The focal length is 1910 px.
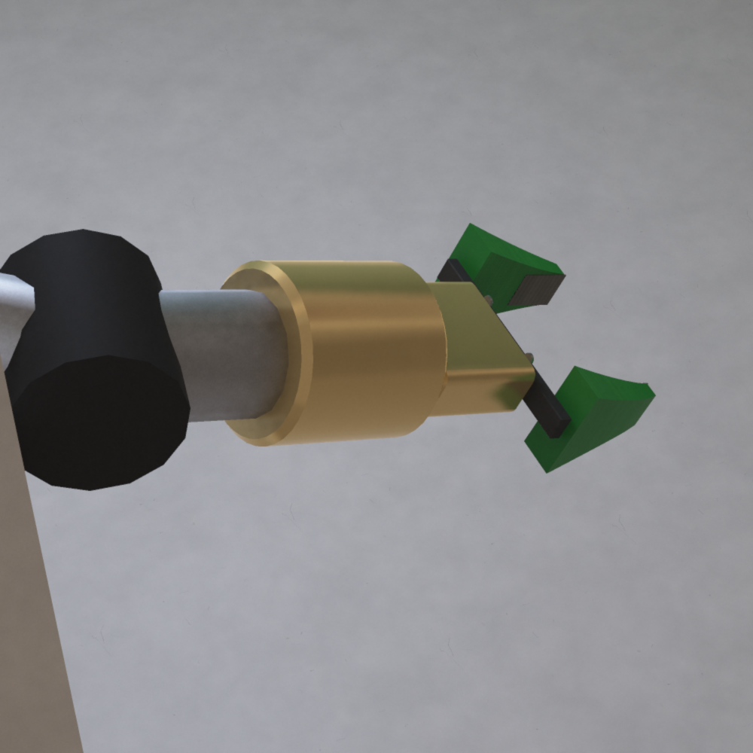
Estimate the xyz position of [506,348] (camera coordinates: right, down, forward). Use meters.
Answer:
(0.052, -0.011, 0.769)

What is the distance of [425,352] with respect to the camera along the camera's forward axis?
2.367 feet

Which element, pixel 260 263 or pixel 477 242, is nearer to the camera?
pixel 260 263

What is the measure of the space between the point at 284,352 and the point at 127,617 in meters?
1.075

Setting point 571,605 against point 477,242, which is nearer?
point 477,242

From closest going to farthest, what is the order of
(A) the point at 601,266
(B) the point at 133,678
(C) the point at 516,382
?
(C) the point at 516,382, (B) the point at 133,678, (A) the point at 601,266

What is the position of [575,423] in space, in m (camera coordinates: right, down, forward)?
(0.080, 0.019, 0.764)

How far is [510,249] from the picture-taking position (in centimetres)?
82.1

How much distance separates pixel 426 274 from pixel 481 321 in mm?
1296

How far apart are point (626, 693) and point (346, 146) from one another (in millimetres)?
837

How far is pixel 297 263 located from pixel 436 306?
0.057 m

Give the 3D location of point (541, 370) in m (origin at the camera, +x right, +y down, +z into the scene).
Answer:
(0.169, -0.007, 1.955)

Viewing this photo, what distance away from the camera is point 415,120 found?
7.463ft

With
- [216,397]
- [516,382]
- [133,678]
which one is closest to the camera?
[216,397]

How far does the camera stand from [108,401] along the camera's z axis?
64.1 cm

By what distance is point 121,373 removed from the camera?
0.634 m

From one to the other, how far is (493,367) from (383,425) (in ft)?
0.183

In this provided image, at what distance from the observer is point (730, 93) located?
2302 mm

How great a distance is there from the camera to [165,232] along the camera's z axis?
2.129 meters

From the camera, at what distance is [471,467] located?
6.089 ft

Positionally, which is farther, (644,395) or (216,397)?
(644,395)

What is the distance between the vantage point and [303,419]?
0.698 metres

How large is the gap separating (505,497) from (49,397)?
1.220 metres
